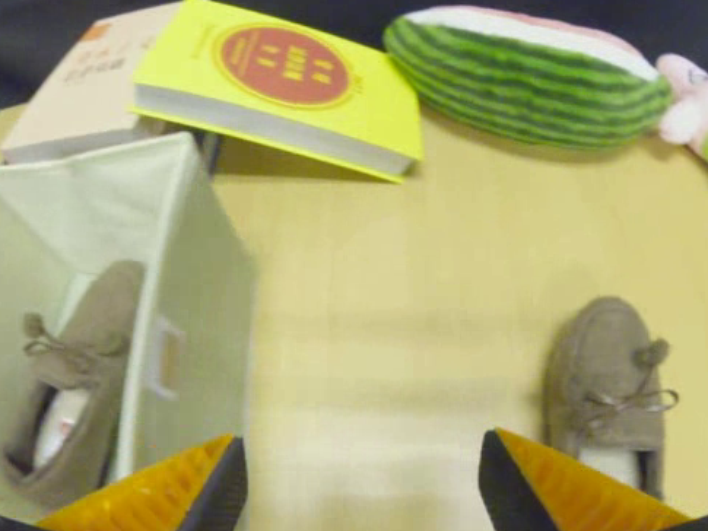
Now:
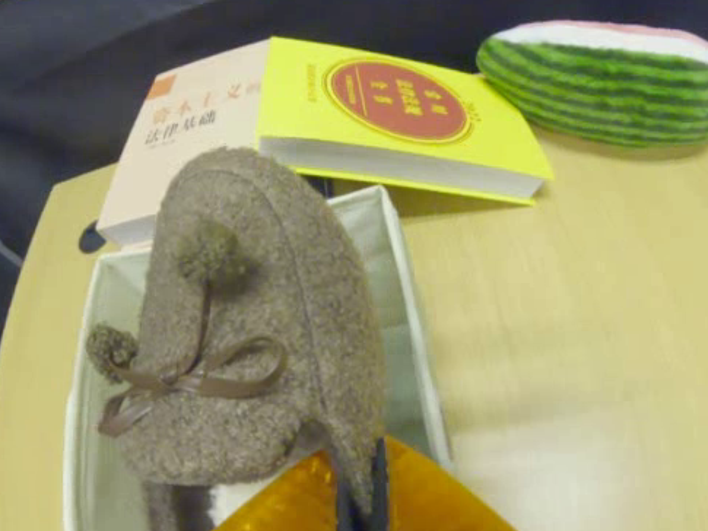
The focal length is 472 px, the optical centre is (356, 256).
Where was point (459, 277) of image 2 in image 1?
[303, 243]
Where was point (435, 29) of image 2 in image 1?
[365, 6]
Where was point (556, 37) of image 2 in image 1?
[455, 20]
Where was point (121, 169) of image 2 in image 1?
[35, 101]
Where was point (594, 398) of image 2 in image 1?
[395, 381]
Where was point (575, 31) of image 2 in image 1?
[478, 17]
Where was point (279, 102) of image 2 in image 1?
[162, 55]
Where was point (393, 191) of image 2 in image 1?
[271, 153]
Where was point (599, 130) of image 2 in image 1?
[486, 120]
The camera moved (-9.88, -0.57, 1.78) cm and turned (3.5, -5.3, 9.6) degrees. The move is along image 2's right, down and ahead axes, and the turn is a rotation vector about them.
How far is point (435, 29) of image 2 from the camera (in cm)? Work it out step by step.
Match in image 1: (365, 6)
Lens distortion: too large to triangulate
Depth by eye ≈ 55.9 cm
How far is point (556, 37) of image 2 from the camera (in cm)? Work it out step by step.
Match in image 1: (455, 20)
Lens distortion: too large to triangulate
Depth by eye ≈ 36.3 cm
